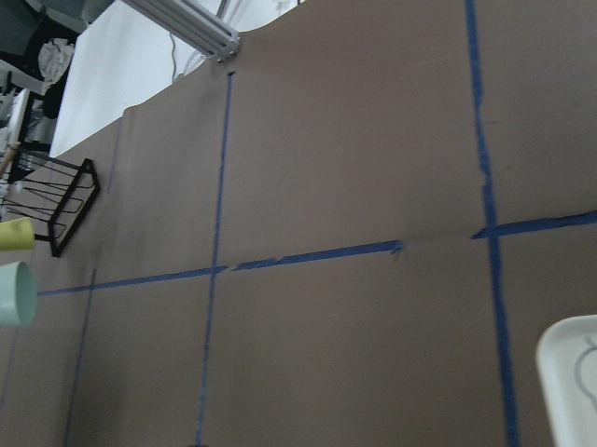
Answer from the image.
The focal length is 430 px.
**Question:** Which is closest to the camera between the spot at 76,364 and the spot at 385,190?
**Answer:** The spot at 385,190.

**Question:** Which is closest to the camera between the spot at 48,233 and the spot at 383,156?
**Answer:** The spot at 383,156.

**Question:** Which is closest to the camera between the spot at 298,19 and the spot at 524,60?
**Answer:** The spot at 524,60.

**Question:** If I'm looking through this camera, how far away is the spot at 107,365? A rough figure will do.
**Answer:** 77 cm.

